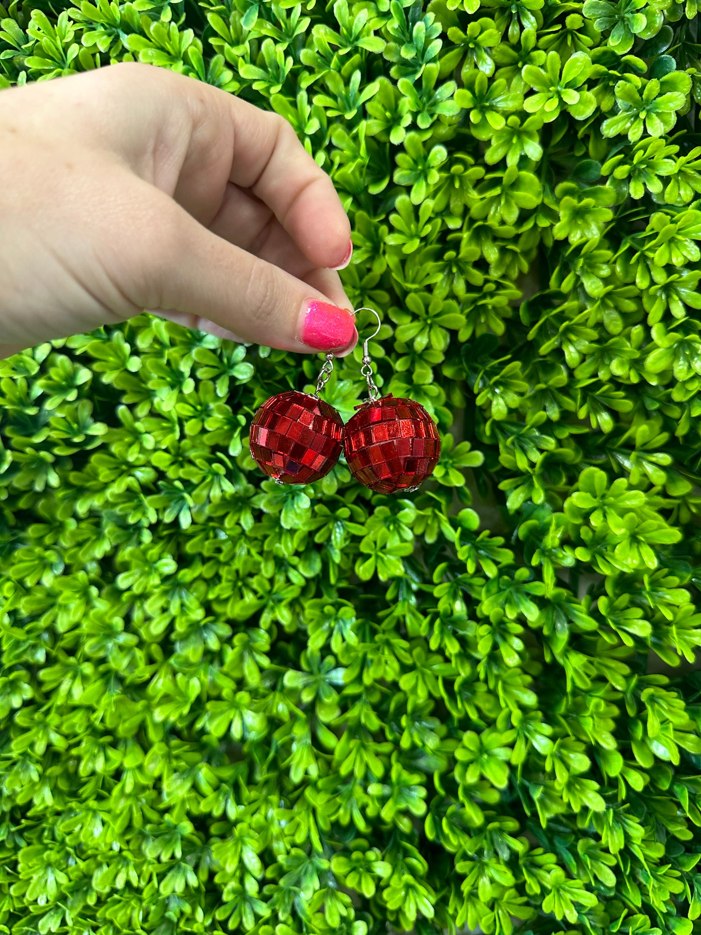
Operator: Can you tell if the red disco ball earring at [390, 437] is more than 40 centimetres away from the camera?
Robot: No
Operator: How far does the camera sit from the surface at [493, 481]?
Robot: 25.8 centimetres
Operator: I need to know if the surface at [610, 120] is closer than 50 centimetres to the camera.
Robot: Yes
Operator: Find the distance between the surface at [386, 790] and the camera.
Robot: 23.9 centimetres
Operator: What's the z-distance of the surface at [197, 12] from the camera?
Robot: 24.6 centimetres
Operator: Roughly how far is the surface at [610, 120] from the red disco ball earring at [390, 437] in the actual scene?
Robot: 13.2 centimetres
